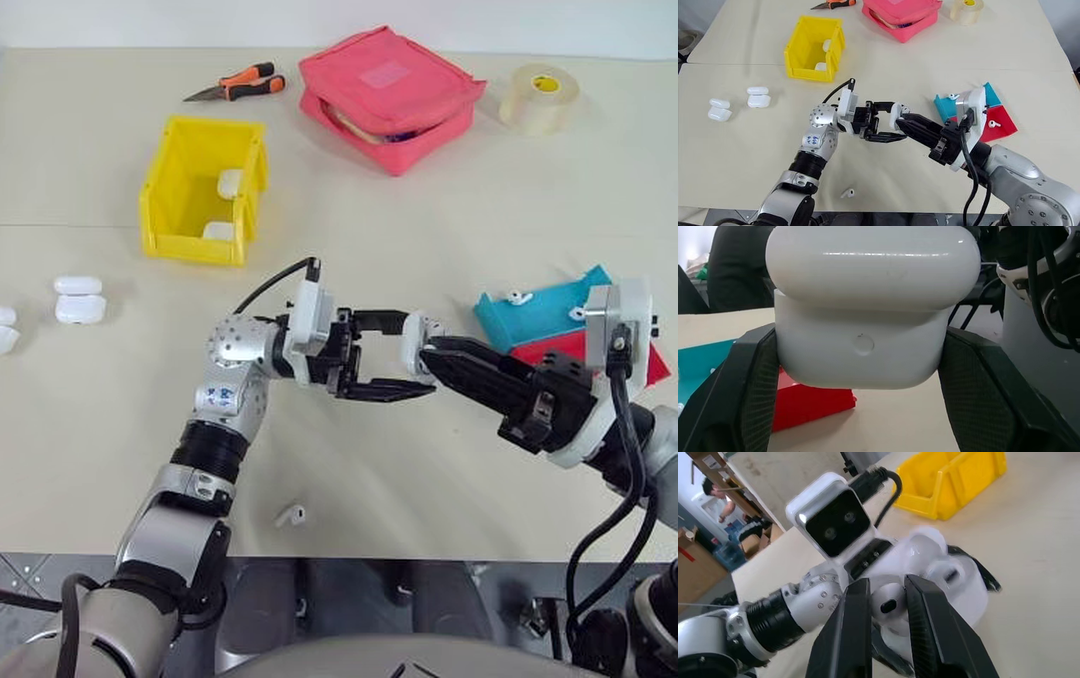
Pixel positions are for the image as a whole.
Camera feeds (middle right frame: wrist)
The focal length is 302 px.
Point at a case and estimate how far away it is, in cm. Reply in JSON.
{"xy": [871, 302], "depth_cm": 7.7}
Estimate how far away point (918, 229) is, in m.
0.079
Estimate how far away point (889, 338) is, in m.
0.084
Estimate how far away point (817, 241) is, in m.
0.074
